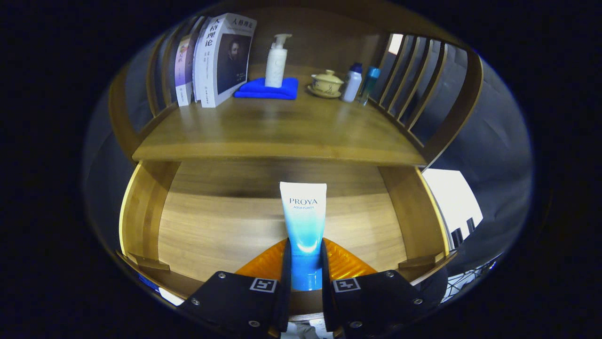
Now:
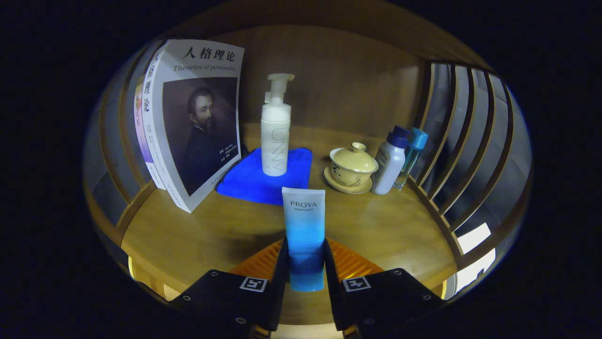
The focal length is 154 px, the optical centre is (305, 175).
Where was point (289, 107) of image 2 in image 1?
[286, 50]
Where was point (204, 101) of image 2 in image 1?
[236, 46]
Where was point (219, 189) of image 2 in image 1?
[235, 95]
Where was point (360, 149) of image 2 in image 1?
[330, 72]
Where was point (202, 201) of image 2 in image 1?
[223, 102]
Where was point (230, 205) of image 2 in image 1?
[246, 102]
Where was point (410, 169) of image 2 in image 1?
[369, 91]
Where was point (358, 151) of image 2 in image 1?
[330, 74]
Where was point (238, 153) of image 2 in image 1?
[245, 80]
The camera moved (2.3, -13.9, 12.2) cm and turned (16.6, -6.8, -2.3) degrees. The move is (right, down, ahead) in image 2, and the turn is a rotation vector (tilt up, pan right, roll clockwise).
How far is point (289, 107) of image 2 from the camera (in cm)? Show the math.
Match in image 1: (286, 50)
Lens distortion: too large to triangulate
Estimated depth ≈ 18.7 cm
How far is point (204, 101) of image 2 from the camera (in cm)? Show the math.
Match in image 1: (236, 46)
Lens distortion: too large to triangulate
Estimated depth ≈ 14.2 cm
